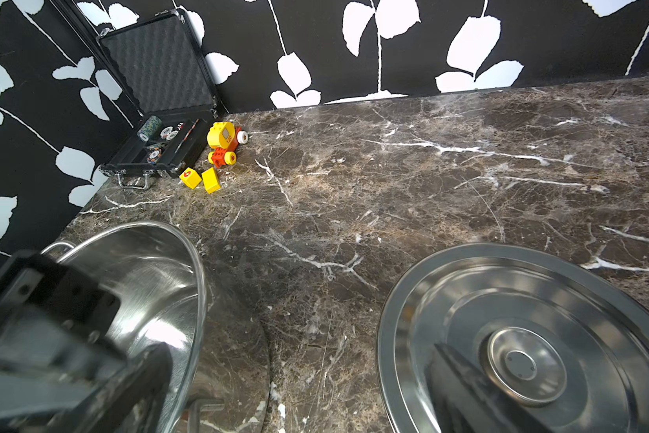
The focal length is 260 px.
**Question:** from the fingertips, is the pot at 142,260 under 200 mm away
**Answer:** no

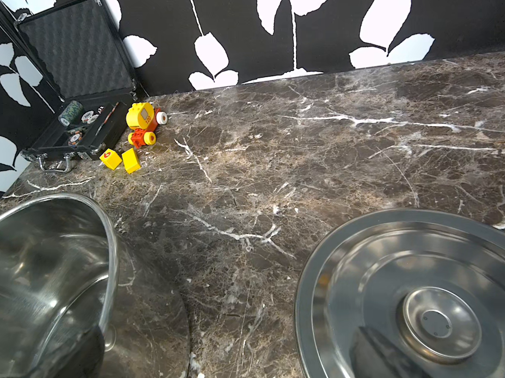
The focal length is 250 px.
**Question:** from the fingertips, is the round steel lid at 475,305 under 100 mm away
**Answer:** no

